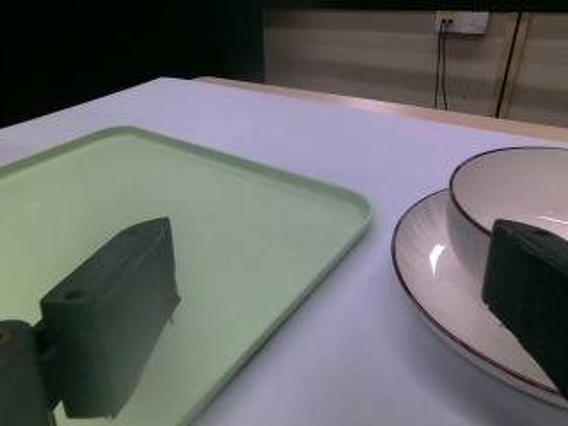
Along the camera's viewing axis, the plate at x=425, y=258 is 10.0 inches out.
Measured from the camera, point x=295, y=197 is 13.4 inches away.
Along the camera's viewing axis, the tray at x=78, y=205 is 14.2 inches out.
The camera depth at point x=118, y=339 is 2.8 inches.
Comparing how far point x=318, y=325 and point x=194, y=34 are from the camera, the farther is point x=194, y=34.
The distance between the lens and point x=322, y=284 is 9.9 inches.
